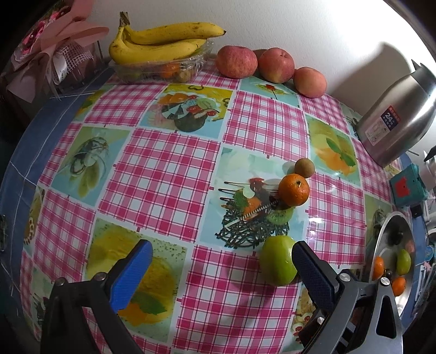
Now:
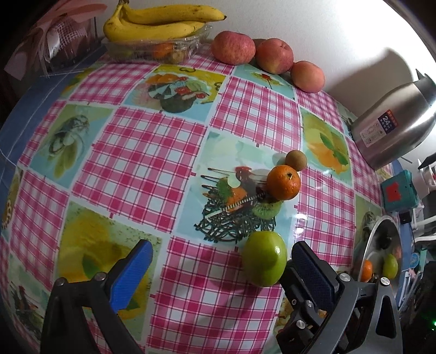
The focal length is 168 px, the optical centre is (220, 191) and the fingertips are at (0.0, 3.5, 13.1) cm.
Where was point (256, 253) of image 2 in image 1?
[271, 256]
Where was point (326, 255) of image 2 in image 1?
[338, 255]
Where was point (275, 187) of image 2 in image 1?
[286, 195]
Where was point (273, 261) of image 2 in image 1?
[287, 263]
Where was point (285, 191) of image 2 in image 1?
[295, 198]
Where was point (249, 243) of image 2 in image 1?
[264, 247]
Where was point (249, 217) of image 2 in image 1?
[264, 224]
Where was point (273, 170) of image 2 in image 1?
[284, 180]
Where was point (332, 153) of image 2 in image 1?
[339, 156]
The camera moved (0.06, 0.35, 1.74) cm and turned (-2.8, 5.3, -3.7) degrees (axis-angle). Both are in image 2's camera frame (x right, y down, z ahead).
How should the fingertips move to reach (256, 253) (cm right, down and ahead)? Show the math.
In image 1: (271, 256)
Lens distortion: small
Corrected for the turn = (271, 256) rotated by (2.8, -5.3, 3.7) degrees = (250, 248)
Shift in x = 250 - 256 = -6 px, too small to triangulate
Estimated depth ≈ 12.1 cm
Right of the camera ≈ 2.8 cm
Down from the camera ≈ 4.8 cm
From the fingertips = (right, down, depth) - fingertips = (2.8, 4.8, 12.1) - (0.0, 3.5, 13.1) = (2.8, 1.3, -1.0) cm
Would the fingertips close on that exact spot? maybe
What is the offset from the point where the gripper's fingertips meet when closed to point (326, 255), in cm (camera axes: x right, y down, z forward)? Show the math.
In image 1: (338, 255)
Lens distortion: too large to triangulate
Estimated depth ≈ 16.7 cm
Right of the camera ≈ 13.1 cm
Down from the camera ≈ 7.9 cm
From the fingertips = (right, down, depth) - fingertips = (13.1, 7.9, 16.7) - (0.0, 3.5, 13.1) = (13.1, 4.4, 3.6) cm
Would the fingertips close on that exact spot? no
